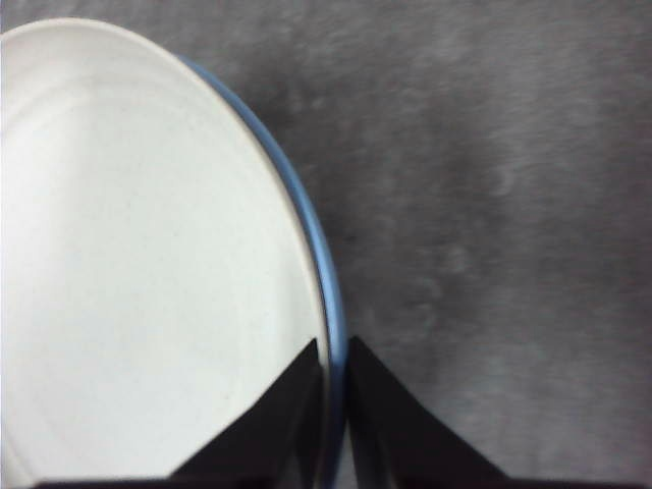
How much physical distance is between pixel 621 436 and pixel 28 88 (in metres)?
0.256

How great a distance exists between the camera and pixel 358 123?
0.249 metres

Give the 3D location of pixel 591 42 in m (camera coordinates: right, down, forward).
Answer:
(0.121, -0.095, 0.217)

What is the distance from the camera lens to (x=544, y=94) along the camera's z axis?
21.9 cm

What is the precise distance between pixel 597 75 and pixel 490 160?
0.060 metres

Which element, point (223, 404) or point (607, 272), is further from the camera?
point (607, 272)

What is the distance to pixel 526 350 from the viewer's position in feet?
0.641

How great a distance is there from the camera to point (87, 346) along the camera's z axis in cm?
17.2

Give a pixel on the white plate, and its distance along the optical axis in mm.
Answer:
[132,255], 162 mm

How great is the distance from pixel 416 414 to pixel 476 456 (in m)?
0.014

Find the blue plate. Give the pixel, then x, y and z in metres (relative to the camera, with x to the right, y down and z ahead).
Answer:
[319,245], at (-0.004, 0.001, 0.118)

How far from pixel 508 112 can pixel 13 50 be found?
0.204m

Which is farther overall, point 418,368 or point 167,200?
point 418,368

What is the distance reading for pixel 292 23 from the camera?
11.10 inches

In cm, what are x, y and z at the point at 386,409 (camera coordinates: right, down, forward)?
(1.0, 3.1, 8.5)

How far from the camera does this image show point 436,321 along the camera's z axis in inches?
8.24

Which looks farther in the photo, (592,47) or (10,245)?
(592,47)

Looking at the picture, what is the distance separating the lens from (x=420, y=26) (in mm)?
251

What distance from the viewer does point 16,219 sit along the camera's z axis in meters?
0.182
